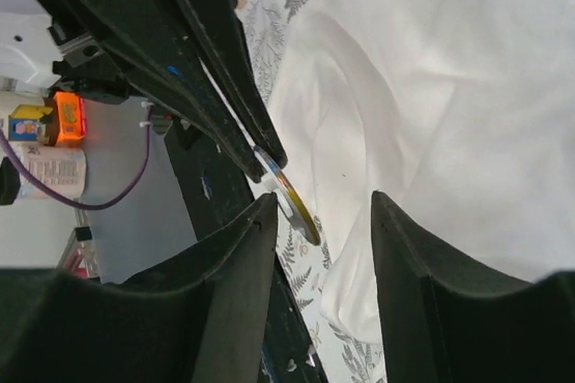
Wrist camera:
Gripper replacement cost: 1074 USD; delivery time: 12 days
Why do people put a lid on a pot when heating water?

A lid keeps the heat in so the water boils faster.

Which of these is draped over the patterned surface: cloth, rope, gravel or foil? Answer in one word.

Cloth

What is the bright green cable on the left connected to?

The cable is purple, not bright green.

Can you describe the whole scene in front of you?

Two black gripper fingers reach in from the bottom, close to a thin, shiny round-edged object held by another pair of black jaws. Crumpled white cloth lies over a surface with a leafy print on the right. On the left there is a grey area with a purple cable and some colourful items in the background.

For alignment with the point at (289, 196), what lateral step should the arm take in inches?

0.4 in to the left

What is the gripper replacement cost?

1074 USD

